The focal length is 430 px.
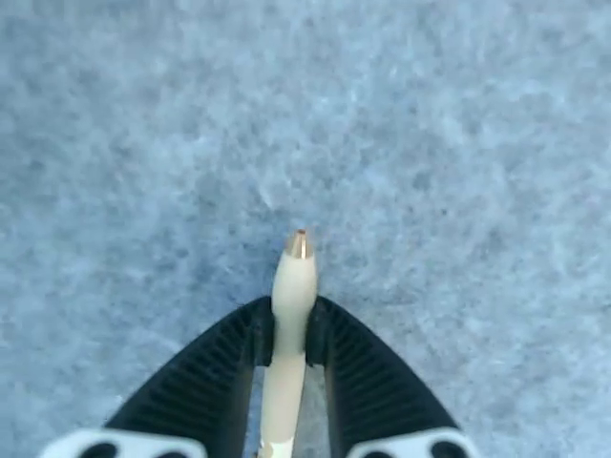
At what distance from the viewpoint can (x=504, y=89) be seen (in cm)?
10.7

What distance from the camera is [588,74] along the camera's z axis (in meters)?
0.10

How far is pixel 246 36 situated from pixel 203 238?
0.06 m

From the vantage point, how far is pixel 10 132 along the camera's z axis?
112 millimetres

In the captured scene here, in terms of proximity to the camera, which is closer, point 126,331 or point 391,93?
point 391,93

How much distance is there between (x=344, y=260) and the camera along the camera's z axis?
0.13 metres

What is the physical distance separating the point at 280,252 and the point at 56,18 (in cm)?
8.0

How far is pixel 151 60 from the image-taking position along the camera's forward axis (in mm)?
104

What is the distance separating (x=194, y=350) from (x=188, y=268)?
0.03 m

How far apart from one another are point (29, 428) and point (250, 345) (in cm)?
11.3

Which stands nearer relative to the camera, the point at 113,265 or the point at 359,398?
the point at 359,398

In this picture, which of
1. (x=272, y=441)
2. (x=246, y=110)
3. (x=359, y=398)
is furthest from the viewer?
(x=272, y=441)

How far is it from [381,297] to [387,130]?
0.05 m

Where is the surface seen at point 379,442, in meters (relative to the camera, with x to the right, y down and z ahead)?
(0.011, 0.037, 0.075)

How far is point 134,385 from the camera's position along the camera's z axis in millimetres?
150

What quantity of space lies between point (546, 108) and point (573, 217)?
0.03 metres

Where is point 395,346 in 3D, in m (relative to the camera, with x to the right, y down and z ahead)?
(0.026, 0.039, 0.141)

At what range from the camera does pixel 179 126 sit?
0.11 metres

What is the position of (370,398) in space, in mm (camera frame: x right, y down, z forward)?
(11, 35, 88)

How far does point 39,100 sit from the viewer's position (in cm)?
10.9

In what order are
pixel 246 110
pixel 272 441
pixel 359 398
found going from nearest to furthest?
pixel 359 398 < pixel 246 110 < pixel 272 441

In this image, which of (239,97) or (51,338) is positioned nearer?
(239,97)

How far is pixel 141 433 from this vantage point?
7.7 centimetres
